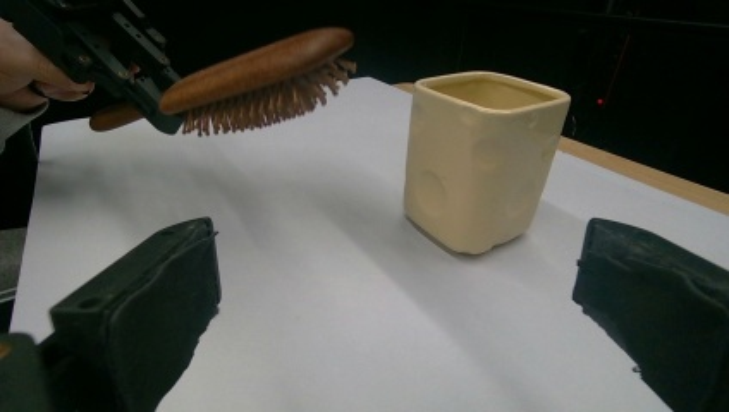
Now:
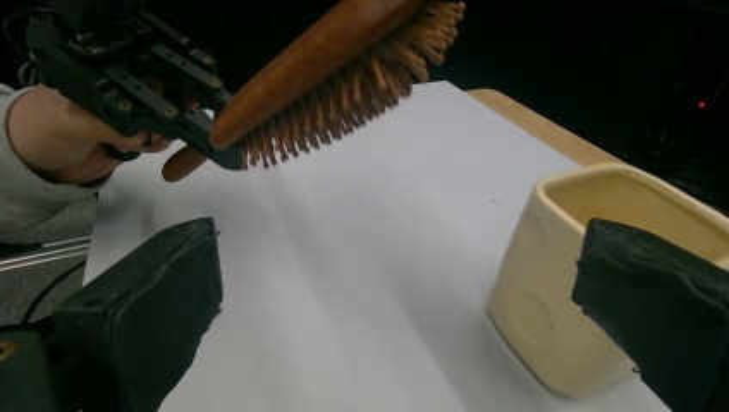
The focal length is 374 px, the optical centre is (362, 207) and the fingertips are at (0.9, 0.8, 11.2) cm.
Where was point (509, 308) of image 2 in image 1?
[415, 192]
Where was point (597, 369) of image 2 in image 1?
[486, 218]
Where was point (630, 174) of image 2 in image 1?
[491, 77]
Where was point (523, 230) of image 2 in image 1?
[416, 122]
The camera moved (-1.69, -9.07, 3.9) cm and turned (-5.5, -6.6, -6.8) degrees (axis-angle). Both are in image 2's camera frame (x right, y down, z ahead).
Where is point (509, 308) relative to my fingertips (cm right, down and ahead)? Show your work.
In image 1: (415, 192)
Lens distortion: small
Without the rotation = (415, 192) rotated by (5.5, 6.6, 6.8) degrees = (464, 164)
Shift in y = 164 - 308 = -144 px
Pixels from centre = 164 - 207 = -43 px
Depth = (focal length × move down - pixels from centre × move ahead) / shift = (374 × (-9.07) - (-43) × 3.9) / (-144) = (-3392.18 - (-167.7)) / (-144) = -3224.48 / (-144) = 22.4 cm
Right of the camera = (x - centre x) × depth / focal length = (509 - 362) × 22.4 / 374 = 8.8 cm
Down from the camera = (y - centre y) × depth / focal length = (308 - 207) × 22.4 / 374 = 6.0 cm
Offset = (right, down, depth) - fingertips = (8.8, 6.0, 22.4) - (0.9, 0.8, 11.2) = (7.9, 5.2, 11.2) cm
Between the fingers? no
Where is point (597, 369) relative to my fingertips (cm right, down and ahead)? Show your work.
In image 1: (486, 218)
Lens distortion: small
Without the rotation = (486, 218) rotated by (5.5, 6.6, 6.8) degrees = (536, 200)
Shift in y = 200 - 369 = -169 px
Pixels from centre = 200 - 207 = -7 px
Depth = (focal length × move down - pixels from centre × move ahead) / shift = (374 × (-9.07) - (-7) × 3.9) / (-169) = (-3392.18 - (-27.3)) / (-169) = -3364.88 / (-169) = 19.9 cm
Right of the camera ≈ 12.6 cm
Down from the camera ≈ 8.8 cm
Offset = (right, down, depth) - fingertips = (12.6, 8.8, 19.9) - (0.9, 0.8, 11.2) = (11.7, 8.0, 8.7) cm
Between the fingers? no
